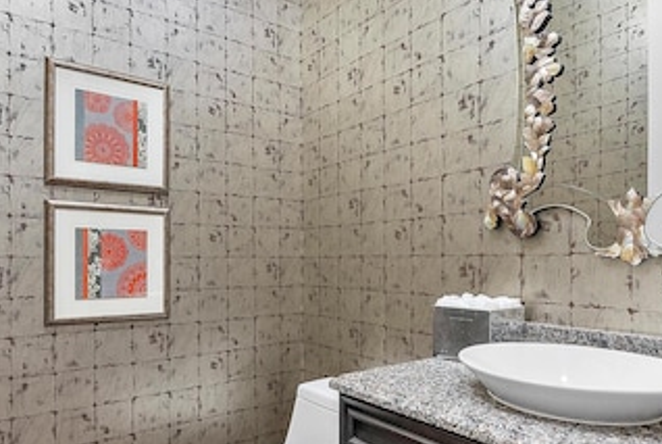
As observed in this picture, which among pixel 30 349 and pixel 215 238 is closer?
pixel 30 349

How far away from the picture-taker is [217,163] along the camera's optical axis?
2156 millimetres

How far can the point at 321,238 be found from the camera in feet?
7.63

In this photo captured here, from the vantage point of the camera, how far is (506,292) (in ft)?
5.29

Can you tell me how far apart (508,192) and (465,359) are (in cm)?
65

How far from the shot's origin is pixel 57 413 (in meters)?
1.67

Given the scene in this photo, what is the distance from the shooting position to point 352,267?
215 centimetres

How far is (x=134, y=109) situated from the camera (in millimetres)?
1925

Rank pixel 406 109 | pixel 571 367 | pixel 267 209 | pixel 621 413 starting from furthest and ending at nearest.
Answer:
pixel 267 209, pixel 406 109, pixel 571 367, pixel 621 413

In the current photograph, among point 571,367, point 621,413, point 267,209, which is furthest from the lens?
point 267,209

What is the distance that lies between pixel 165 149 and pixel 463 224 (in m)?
1.14

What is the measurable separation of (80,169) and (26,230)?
277 millimetres

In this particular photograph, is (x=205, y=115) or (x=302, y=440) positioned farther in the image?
(x=205, y=115)

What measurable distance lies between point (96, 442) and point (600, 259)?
1.74 meters

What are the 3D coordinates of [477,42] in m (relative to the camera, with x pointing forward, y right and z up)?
(1.74, 0.45, 0.56)

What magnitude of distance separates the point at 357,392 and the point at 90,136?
132 cm

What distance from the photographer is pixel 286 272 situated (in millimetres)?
2363

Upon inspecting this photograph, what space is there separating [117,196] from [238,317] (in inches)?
28.0

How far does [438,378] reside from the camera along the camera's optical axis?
4.19 ft

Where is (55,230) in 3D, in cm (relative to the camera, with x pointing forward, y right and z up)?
(171, -96, -3)

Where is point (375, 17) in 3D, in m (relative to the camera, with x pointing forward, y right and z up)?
(2.11, 0.16, 0.79)

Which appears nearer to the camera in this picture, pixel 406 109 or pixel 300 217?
pixel 406 109

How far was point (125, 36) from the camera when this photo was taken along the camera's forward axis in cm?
193
